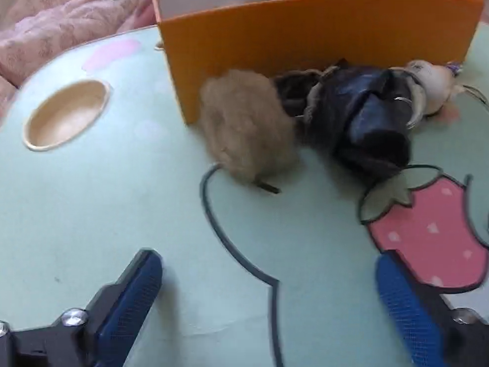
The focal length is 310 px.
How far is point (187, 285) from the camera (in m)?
0.115
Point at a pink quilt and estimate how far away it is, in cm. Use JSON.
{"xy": [60, 7], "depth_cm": 53.7}
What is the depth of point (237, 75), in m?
0.138
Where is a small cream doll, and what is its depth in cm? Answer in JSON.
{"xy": [429, 84], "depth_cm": 15.1}
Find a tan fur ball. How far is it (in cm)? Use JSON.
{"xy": [247, 132], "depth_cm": 12.7}
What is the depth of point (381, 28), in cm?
16.2
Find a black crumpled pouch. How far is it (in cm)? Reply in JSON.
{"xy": [362, 122], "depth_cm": 11.2}
